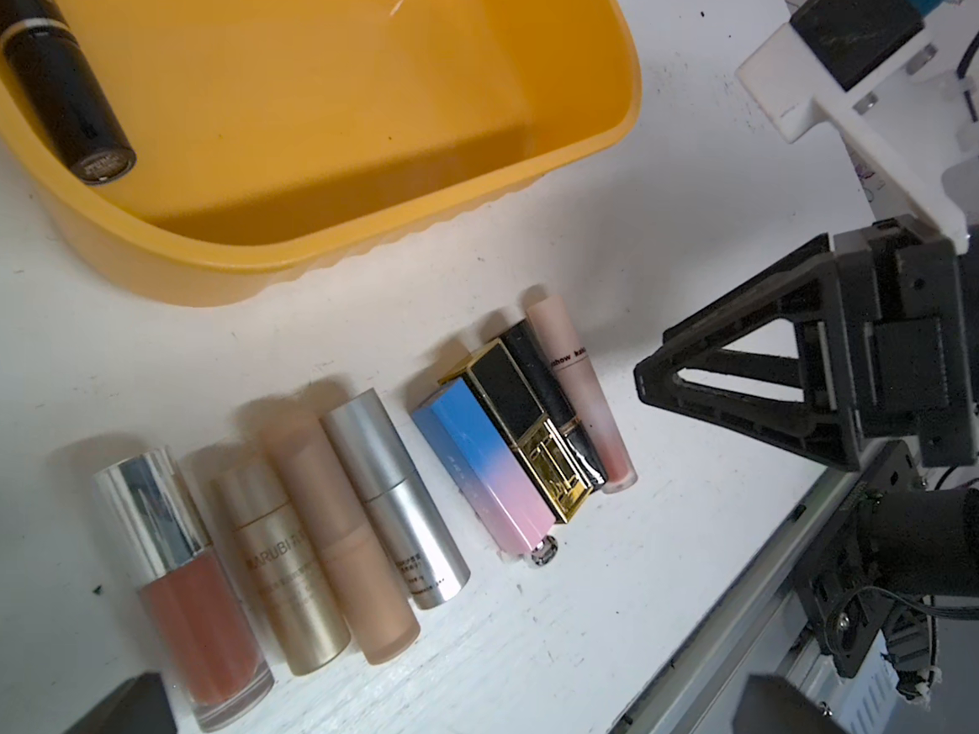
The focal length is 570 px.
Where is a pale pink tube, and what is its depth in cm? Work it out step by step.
Position in the image: (552, 324)
Edge pixels: (542, 301), (624, 489)
Size in pixels = √((624 − 542)² + (489 − 301)²) = 205 px
Real size ≈ 9.0 cm
Depth = focal length × real size ÷ size in pixels = 570 × 9.0 ÷ 205 = 25.0 cm
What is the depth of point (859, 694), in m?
0.350
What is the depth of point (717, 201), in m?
0.397
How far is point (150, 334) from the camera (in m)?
0.184
